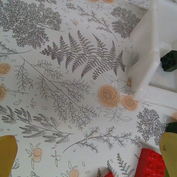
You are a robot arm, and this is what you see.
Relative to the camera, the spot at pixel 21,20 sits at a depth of 10 inches.
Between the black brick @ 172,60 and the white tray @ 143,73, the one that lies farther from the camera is the black brick.
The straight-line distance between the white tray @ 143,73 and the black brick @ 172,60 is 4 inches.
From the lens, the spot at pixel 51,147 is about 8 inches away.
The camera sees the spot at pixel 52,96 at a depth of 9 inches.
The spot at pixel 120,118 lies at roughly 9 inches from the camera.
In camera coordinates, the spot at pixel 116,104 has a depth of 10 inches.
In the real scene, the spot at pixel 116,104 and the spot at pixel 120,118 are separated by 1 inch, point to point.
